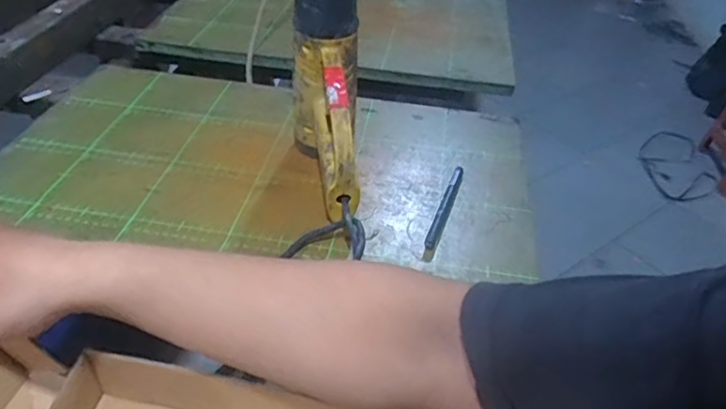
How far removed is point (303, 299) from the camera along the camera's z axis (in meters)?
0.293

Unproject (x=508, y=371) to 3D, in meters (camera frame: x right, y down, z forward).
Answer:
(0.068, 0.078, 0.257)

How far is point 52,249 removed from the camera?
302 millimetres

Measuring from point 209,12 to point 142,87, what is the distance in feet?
1.040

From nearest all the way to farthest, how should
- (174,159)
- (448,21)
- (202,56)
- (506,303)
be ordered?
(506,303)
(174,159)
(202,56)
(448,21)

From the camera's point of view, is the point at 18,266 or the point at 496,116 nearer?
the point at 18,266

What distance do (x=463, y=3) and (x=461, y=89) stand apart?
30.5cm

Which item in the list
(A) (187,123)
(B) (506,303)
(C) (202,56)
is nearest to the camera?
(B) (506,303)

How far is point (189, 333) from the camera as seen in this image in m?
0.298

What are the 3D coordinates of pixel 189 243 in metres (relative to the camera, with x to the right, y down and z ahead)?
(-0.173, 0.039, 0.547)

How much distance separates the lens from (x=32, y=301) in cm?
29.0

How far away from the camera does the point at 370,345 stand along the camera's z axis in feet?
0.958

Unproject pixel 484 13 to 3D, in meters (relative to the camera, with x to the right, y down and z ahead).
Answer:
(0.228, -0.359, 1.032)

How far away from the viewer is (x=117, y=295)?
295mm

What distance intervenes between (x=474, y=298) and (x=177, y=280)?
0.524 ft

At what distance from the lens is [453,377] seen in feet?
0.950

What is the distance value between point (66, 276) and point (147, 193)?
1.038 feet

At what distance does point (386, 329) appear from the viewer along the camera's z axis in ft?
0.958

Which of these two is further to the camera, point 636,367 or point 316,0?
point 316,0

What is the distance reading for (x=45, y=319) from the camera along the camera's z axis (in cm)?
29.2

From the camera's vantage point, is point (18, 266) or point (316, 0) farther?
point (316, 0)

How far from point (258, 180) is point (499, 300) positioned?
1.275ft

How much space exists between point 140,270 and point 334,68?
322 mm
